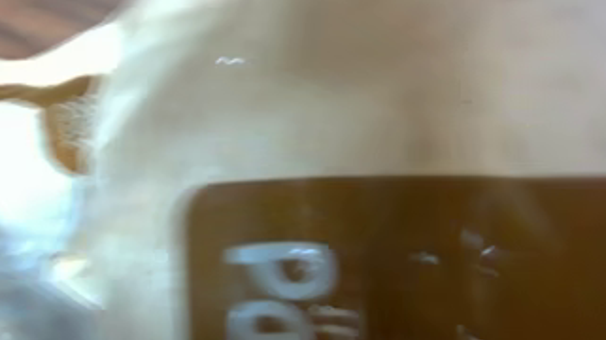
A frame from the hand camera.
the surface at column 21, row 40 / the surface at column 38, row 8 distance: 1.1 cm
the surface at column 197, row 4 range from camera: 16.6 cm
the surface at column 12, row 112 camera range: 17.2 cm
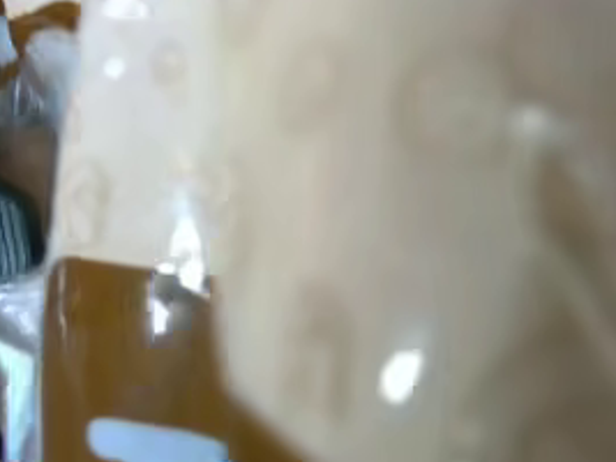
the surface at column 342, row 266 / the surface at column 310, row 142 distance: 1.3 cm
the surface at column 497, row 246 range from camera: 6.4 cm
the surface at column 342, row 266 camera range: 7.0 cm
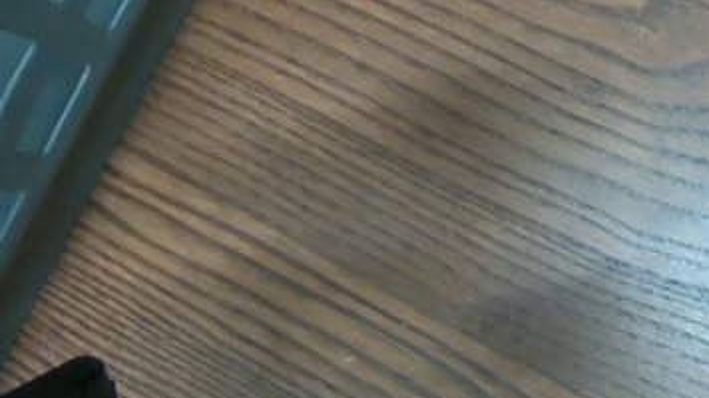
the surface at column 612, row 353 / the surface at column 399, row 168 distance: 8.7 cm
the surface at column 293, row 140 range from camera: 21.7 cm
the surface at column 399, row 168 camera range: 20.8 cm
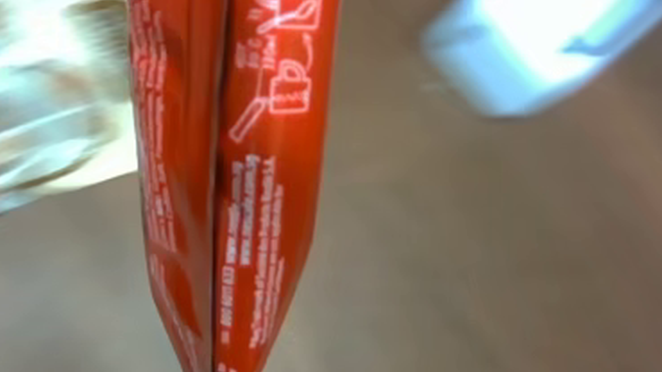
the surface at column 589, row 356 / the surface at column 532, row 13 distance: 24.2 cm
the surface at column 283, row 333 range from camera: 35.6 cm
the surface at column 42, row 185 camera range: 32.1 cm
